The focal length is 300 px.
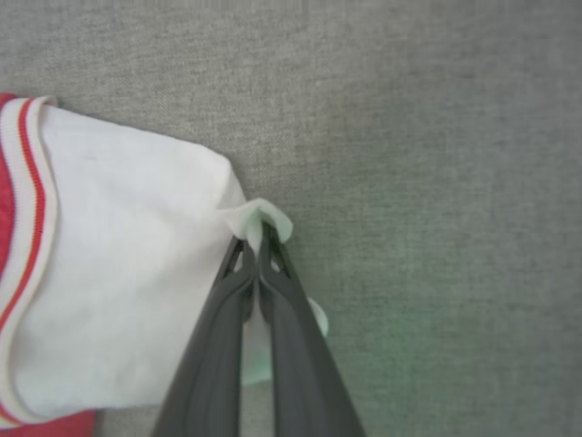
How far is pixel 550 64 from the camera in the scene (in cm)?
9.1

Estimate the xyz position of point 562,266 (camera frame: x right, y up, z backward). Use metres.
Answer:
(0.081, -0.014, -0.097)

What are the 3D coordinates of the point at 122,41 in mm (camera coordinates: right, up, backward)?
(-59, 62, -95)

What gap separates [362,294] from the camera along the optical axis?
0.101 m

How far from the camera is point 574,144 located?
0.093 meters

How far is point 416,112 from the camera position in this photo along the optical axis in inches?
3.66

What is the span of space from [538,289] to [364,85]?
0.082m

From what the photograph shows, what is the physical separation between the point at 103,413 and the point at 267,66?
0.153m

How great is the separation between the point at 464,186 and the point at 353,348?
62 millimetres

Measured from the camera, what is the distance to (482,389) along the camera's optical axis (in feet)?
0.340

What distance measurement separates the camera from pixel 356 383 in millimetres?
106

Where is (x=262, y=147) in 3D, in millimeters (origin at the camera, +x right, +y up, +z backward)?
(-9, 23, -96)

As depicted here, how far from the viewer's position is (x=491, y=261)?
0.098 meters

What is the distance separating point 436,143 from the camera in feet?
0.308

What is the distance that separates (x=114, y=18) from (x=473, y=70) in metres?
0.118

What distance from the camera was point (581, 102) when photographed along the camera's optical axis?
9.1 cm

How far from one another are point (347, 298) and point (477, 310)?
0.040 meters
